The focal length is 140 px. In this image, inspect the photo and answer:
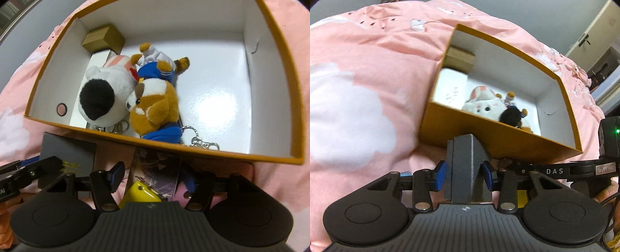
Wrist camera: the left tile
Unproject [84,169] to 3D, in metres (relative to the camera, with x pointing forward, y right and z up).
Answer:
(0.162, -0.089, -0.049)

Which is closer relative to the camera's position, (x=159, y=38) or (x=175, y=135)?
(x=175, y=135)

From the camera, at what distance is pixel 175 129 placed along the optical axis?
0.143 m

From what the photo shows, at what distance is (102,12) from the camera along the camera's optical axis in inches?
6.89

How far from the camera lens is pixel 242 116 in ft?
0.489

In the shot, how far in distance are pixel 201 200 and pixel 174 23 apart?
0.244 metres

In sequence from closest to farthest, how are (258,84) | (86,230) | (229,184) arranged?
(86,230)
(229,184)
(258,84)

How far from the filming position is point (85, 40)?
21.8 cm

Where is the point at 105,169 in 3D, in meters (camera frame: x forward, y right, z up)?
(0.180, -0.067, -0.051)

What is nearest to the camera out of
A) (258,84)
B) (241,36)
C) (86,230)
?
(86,230)

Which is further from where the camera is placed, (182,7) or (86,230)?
(182,7)

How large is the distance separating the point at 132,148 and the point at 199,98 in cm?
10.2

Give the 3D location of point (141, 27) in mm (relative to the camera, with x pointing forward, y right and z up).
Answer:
(208, -24, 182)

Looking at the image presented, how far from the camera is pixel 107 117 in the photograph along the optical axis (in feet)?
0.509

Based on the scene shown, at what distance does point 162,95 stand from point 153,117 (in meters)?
0.023

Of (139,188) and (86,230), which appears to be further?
(139,188)

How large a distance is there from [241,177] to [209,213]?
0.042m

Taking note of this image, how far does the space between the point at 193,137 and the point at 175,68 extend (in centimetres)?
9.4

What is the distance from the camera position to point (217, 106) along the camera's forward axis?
0.161 m

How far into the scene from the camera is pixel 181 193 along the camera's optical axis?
138mm

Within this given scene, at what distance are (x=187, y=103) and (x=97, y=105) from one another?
107mm

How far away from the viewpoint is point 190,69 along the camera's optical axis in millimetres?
185

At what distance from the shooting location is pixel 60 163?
152 mm
